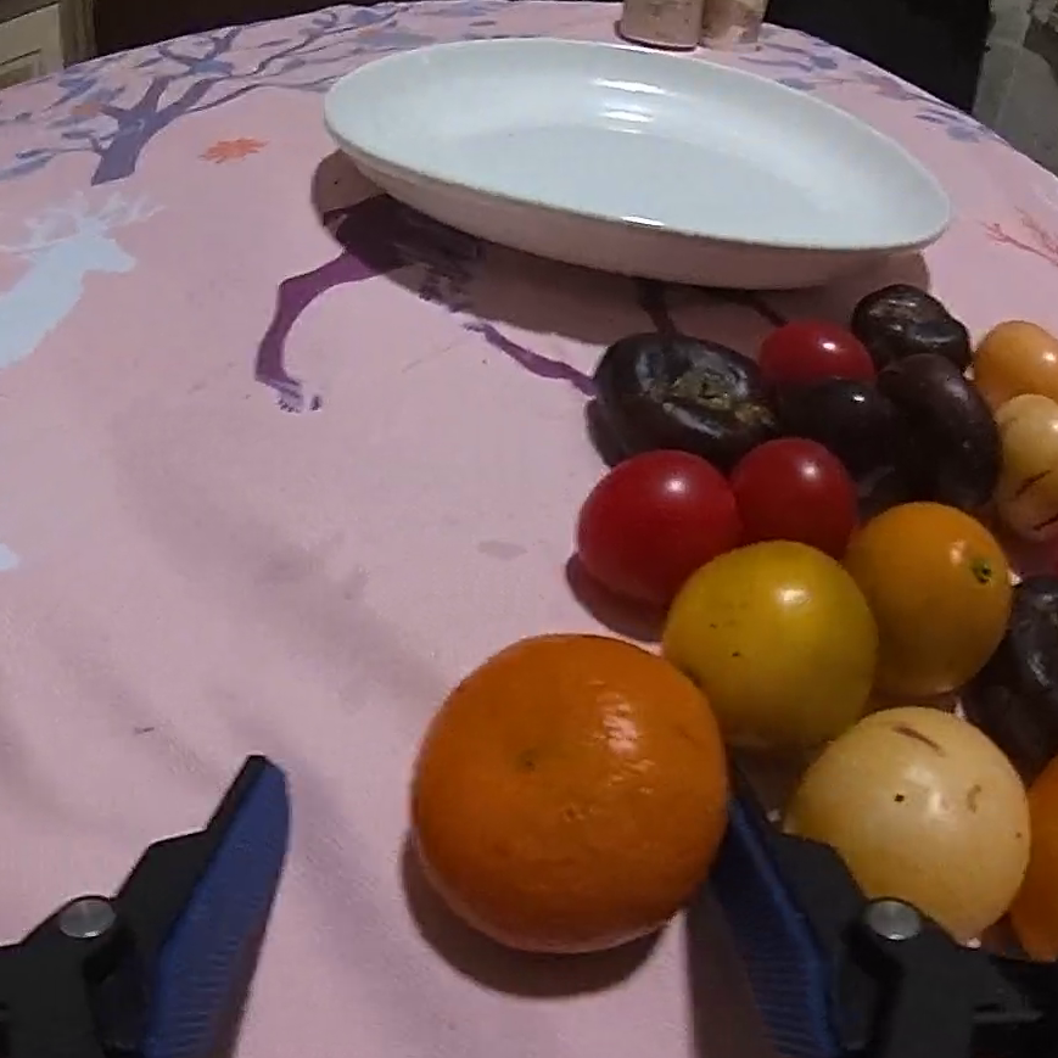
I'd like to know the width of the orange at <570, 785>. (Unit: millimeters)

43 millimeters

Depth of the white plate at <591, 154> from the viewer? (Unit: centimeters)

28.6 centimeters

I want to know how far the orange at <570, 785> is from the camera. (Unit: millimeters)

89 millimeters

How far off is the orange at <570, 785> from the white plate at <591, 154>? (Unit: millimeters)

292 millimeters

